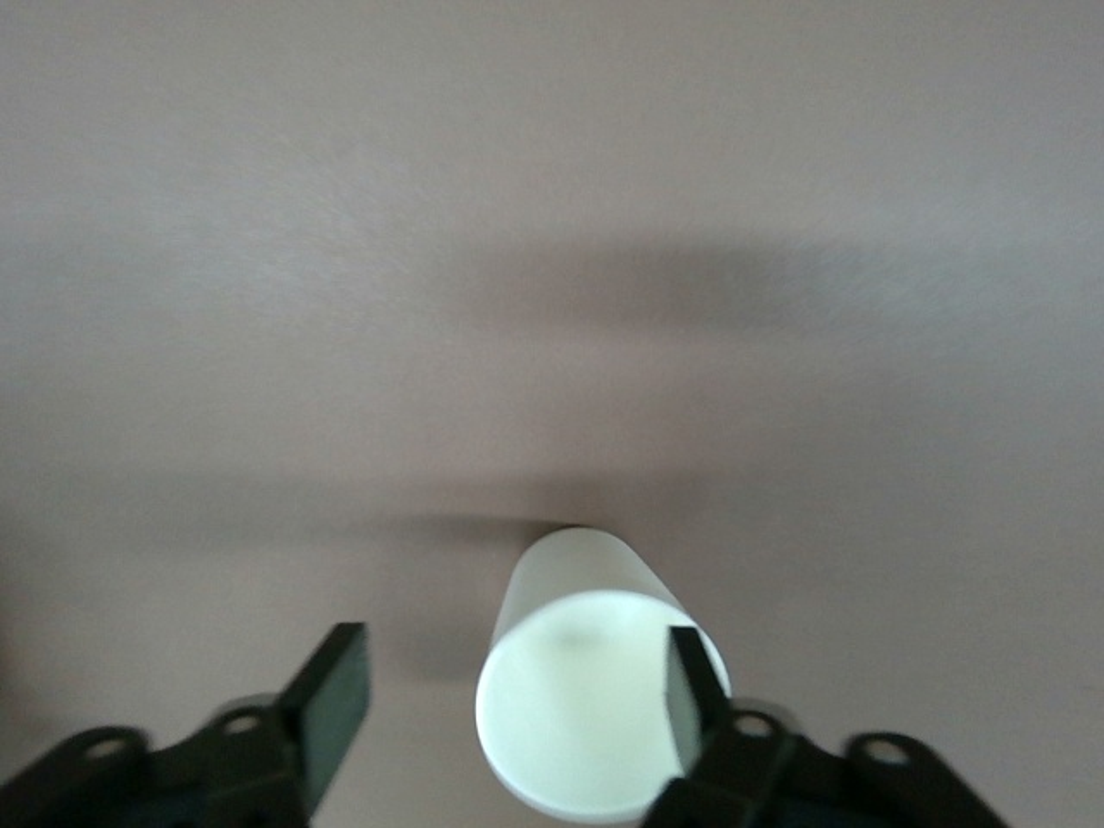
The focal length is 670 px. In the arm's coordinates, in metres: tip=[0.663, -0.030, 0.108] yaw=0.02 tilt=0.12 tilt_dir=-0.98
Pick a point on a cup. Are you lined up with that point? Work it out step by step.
Cup: at (587, 578)
Where the gripper would land: (514, 523)
Offset right in the picture: about 0.023 m
Offset up in the picture: about 0.004 m
Picture right, in the arm's axes = (cos(yaw), sin(yaw)) = (cos(0.02), sin(0.02)) = (1.000, 0.020)
Picture up, in the arm's axes = (-sin(yaw), cos(yaw)) = (-0.020, 1.000)
Move = offset right * picture right + offset up * picture up = 0.023 * (1.000, 0.020) + 0.004 * (-0.020, 1.000) = (0.023, 0.004) m
New position = tip + move = (0.663, -0.030) + (0.023, 0.004) = (0.686, -0.026) m
Length of the move = sqrt(0.023^2 + 0.004^2) = 0.023 m
Lined up (within 0.02 m)? 0.023 >= 0.02, so no
